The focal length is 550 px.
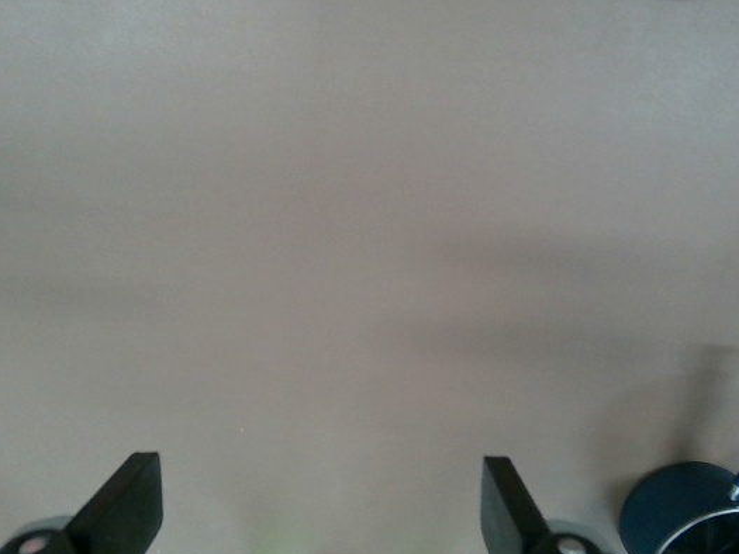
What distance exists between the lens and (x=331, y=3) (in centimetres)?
48.2

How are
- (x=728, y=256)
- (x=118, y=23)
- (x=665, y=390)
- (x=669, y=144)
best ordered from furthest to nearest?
(x=665, y=390) > (x=728, y=256) > (x=669, y=144) > (x=118, y=23)

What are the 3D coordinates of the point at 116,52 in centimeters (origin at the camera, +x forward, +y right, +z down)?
(49.0, -23.2, -20.6)

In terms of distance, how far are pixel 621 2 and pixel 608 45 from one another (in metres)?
0.037

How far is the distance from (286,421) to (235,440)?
0.064 meters

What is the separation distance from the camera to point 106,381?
23.38 inches

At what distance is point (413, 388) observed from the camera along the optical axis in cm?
60.5

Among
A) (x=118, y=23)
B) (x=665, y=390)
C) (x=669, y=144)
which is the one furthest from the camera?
(x=665, y=390)

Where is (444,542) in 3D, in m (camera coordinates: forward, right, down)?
(0.673, 0.092, 0.327)

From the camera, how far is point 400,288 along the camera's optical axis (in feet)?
1.863

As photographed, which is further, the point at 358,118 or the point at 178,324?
the point at 178,324

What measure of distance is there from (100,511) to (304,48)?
456mm

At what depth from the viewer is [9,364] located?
0.585 metres

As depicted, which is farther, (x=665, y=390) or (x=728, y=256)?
(x=665, y=390)

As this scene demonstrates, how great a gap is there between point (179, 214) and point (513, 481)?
0.477m

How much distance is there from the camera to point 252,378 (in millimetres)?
596

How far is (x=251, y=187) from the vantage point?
53.1cm

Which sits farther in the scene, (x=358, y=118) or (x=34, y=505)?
(x=34, y=505)

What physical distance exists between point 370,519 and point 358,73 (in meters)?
0.508

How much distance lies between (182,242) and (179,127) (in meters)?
0.113

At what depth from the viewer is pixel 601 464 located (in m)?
0.642

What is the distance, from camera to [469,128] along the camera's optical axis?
0.519 m

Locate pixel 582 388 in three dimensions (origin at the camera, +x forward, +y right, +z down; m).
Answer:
(0.609, 0.237, 0.125)
